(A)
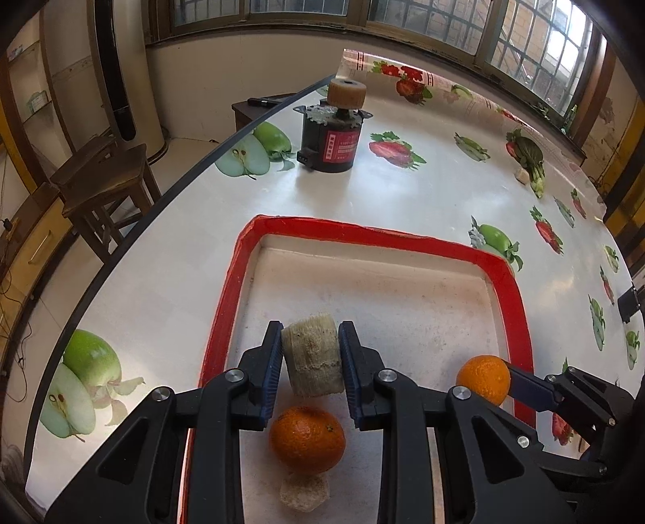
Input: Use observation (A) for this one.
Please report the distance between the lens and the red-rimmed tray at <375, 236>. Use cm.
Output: 16.0
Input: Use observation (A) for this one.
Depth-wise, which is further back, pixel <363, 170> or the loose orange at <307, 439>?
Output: pixel <363, 170>
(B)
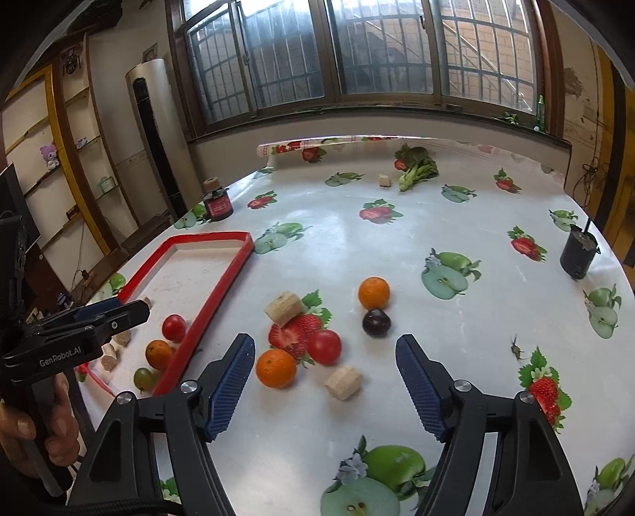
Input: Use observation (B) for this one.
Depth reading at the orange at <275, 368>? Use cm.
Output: 19.1
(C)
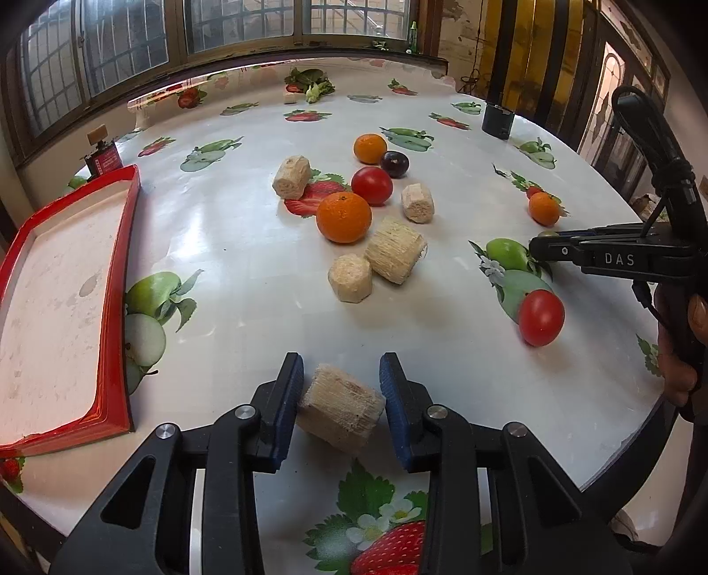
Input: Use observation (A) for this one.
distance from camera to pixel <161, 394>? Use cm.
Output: 6.2
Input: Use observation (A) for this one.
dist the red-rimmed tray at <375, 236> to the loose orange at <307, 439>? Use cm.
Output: 12.6
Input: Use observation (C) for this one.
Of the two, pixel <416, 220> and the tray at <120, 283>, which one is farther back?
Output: pixel <416, 220>
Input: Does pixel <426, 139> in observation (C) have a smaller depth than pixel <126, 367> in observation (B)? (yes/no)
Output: No.
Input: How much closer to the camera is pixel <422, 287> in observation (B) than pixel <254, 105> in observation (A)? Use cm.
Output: 66.6
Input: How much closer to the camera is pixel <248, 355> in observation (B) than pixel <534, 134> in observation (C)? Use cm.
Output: 25.9
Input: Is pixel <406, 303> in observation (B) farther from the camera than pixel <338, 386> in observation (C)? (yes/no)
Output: Yes.
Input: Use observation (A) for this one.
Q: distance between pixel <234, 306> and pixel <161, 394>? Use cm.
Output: 7.3
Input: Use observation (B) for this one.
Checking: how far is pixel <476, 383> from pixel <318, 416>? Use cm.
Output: 14.4
